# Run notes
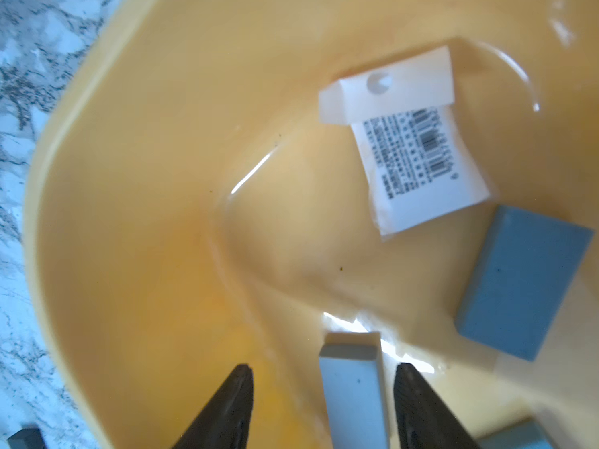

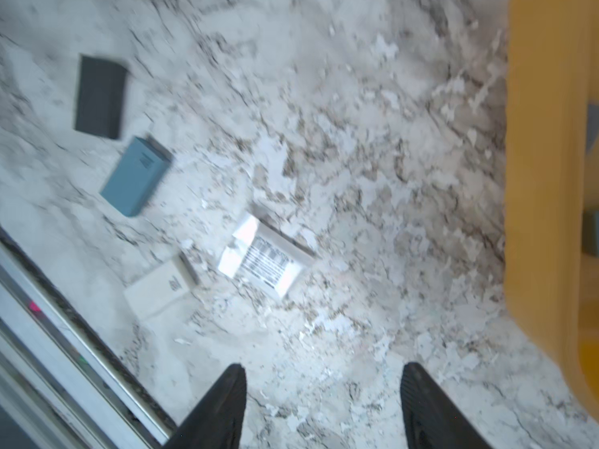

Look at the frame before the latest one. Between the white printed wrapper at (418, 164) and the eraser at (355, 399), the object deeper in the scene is the eraser.
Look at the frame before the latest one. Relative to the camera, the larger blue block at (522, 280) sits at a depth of 8.5 centimeters.
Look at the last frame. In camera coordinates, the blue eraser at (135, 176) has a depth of 17.3 centimeters.
